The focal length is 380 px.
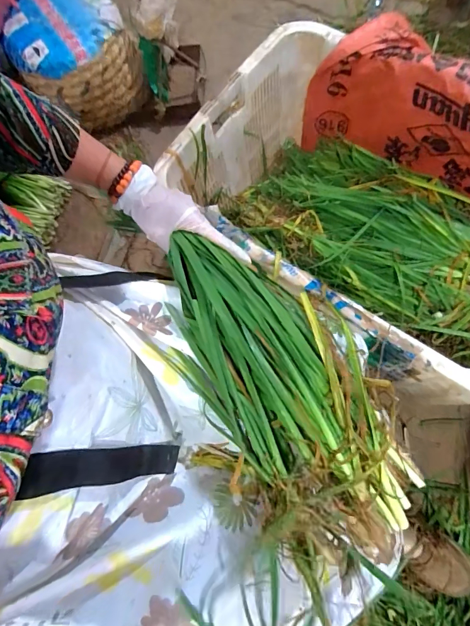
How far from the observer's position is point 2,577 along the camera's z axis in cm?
31.4

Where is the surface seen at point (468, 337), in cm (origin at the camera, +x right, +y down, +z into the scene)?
(42.3, 4.5, 69.3)

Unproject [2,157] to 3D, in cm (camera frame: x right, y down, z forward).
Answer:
(-23.1, -15.6, 37.8)

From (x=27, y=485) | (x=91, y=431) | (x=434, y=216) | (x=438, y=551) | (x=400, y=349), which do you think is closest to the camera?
(x=27, y=485)

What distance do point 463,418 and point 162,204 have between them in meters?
0.77

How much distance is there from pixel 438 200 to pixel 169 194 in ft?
2.07

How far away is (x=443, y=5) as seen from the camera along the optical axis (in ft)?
4.41

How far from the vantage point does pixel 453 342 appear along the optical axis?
70.7 cm

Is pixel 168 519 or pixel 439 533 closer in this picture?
pixel 168 519

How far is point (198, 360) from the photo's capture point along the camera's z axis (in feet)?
1.39

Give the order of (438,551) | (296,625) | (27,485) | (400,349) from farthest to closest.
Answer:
1. (438,551)
2. (400,349)
3. (296,625)
4. (27,485)

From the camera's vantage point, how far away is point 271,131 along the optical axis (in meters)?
0.91

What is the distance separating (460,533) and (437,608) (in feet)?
0.45

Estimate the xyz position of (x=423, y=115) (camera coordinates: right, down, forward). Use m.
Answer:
(0.363, -0.382, 0.724)

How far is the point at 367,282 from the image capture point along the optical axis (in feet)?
2.48

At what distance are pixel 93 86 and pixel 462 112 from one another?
0.88 m

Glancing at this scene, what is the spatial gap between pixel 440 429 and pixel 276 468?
630 millimetres

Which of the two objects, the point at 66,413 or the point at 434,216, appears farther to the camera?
the point at 434,216

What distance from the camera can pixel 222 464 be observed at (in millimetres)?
482

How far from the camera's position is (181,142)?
0.66 meters

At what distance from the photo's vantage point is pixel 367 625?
669mm

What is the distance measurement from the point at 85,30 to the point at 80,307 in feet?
3.06

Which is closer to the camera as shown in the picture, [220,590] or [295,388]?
[295,388]
